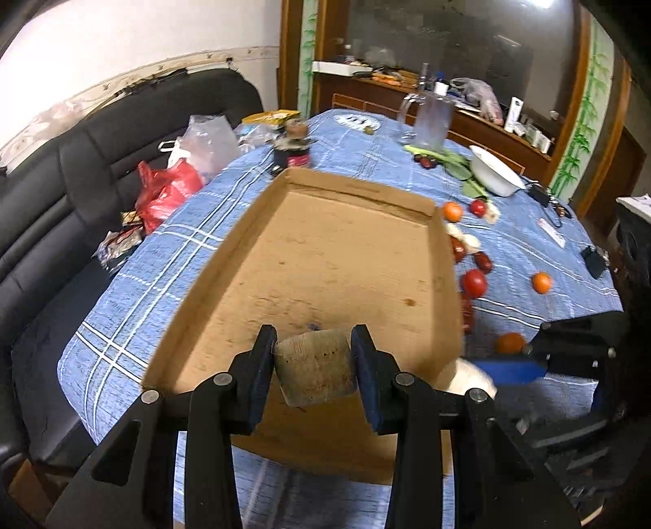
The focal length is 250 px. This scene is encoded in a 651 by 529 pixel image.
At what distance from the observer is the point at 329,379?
93mm

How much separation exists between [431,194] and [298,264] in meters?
0.267

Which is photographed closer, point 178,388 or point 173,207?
point 178,388

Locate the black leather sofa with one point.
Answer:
(61, 171)

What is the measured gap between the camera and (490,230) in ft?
1.066

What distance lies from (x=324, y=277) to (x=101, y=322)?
223 millimetres

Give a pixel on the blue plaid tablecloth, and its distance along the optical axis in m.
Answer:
(142, 265), 0.219 m

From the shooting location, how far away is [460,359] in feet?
0.377

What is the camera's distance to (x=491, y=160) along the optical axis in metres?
0.434

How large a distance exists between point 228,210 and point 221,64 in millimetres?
1245

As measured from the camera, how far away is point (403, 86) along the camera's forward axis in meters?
0.861

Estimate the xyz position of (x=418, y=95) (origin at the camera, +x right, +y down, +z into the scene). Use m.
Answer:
(0.220, -0.361, 0.405)

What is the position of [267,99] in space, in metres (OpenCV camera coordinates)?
(-0.303, -1.100, 1.364)

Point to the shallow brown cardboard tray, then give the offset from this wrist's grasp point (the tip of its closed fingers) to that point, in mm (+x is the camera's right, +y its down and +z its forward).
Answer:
(334,260), offset (21, -41, 123)

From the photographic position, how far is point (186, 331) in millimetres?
167

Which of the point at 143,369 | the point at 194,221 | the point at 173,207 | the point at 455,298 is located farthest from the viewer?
the point at 173,207

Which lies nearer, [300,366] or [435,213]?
[300,366]

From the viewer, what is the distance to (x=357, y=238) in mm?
280

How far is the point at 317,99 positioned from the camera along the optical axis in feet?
3.770

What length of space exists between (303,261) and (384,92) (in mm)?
1050
